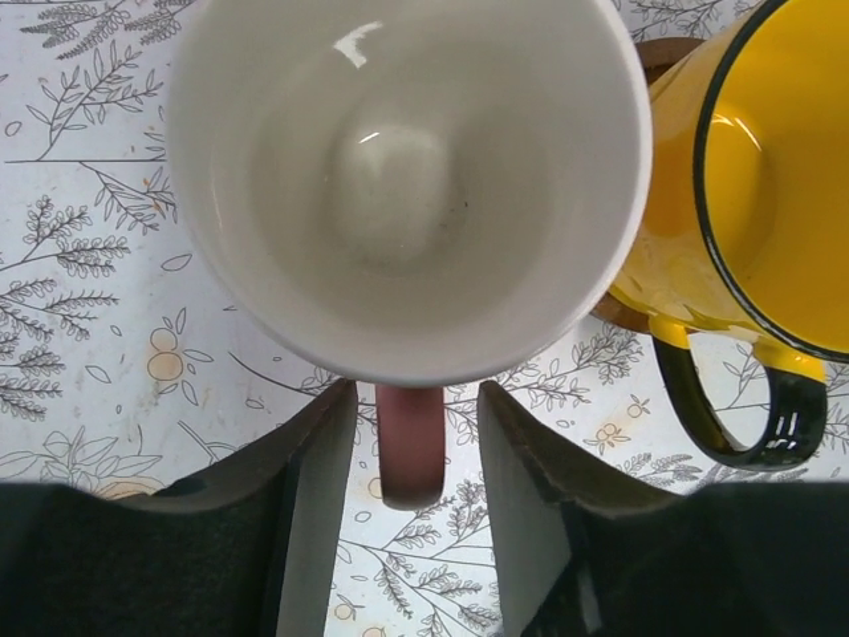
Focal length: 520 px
Question: In this image, is the round brown wooden coaster located at 658,53 less than 300 millimeters from the tips of the fingers?
Answer: yes

Question: left/right distance from the fingertips to the glossy yellow ceramic mug located at 738,252
Report lengths in mm. Roughly is fine. Number only. Count right as positive.
Answer: 119

Question: What's the spacing between the jaw tips and the pink handle located at 411,414 (mm)? Roughly is fine. Number only.
Answer: 22

Question: How far from the tips of my gripper is the speckled cream-white mug located at 411,178 (mm)? Roughly is fine. Number only.
Answer: 62

Question: Distance the end effector must still advance to draw level with the glossy yellow ceramic mug located at 738,252 (mm)? Roughly is fine. Number only.
Answer: 60

